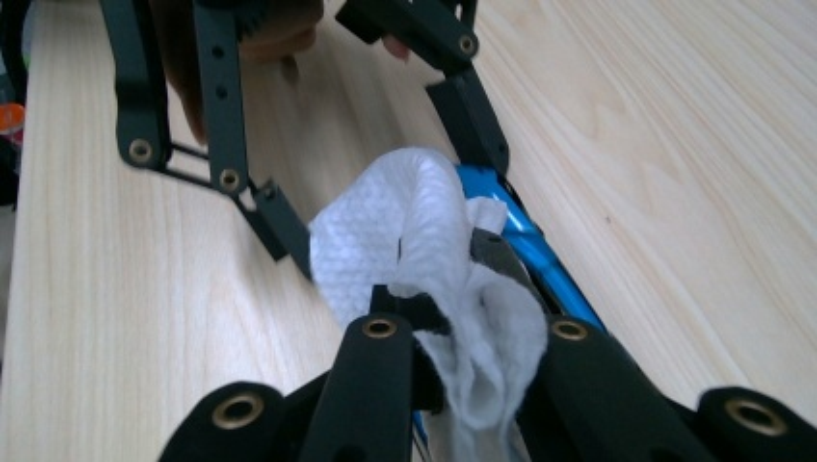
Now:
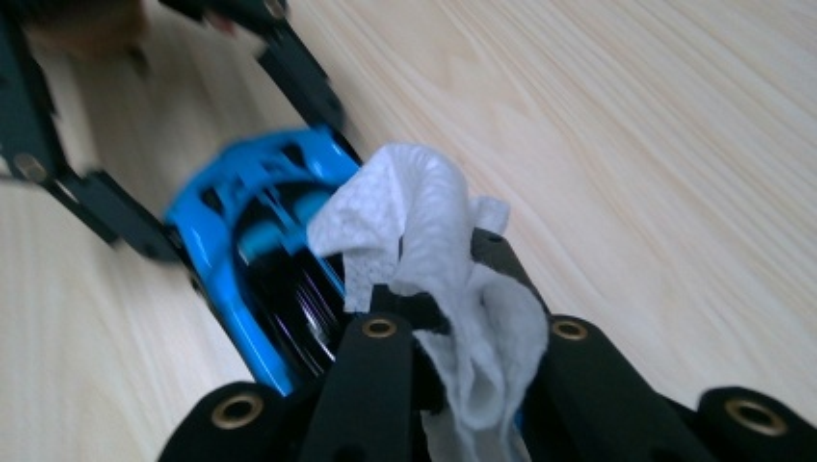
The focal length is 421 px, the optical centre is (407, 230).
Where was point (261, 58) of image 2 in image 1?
[431, 91]
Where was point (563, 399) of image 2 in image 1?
on the gripper
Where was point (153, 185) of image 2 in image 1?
[297, 196]
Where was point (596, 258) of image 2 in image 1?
[754, 351]
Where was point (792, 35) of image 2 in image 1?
out of view
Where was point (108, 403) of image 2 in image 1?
hidden
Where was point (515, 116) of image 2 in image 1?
[666, 179]
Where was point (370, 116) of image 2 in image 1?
[514, 157]
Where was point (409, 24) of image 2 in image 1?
[556, 65]
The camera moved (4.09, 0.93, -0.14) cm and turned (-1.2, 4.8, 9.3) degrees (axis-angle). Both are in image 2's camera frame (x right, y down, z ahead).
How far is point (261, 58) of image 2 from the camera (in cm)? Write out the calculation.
Match in image 1: (431, 91)
Lens distortion: small
Without the rotation = (431, 91) rotated by (1.2, -4.8, -9.3) degrees = (372, 82)
Disparity in x = 372 - 261 = 111 px
Pixels from centre = 372 - 407 = -35 px
Depth = (focal length * move right - pixels from centre * move ahead) / disparity = (421 * 4.09 - (-35) * (-0.14)) / 111 = (1721.89 - 4.9) / 111 = 1716.99 / 111 = 15.5 cm
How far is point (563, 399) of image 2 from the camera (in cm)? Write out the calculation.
Match in image 1: it moves with the camera, so can't triangulate
Depth by eye: about 5.6 cm
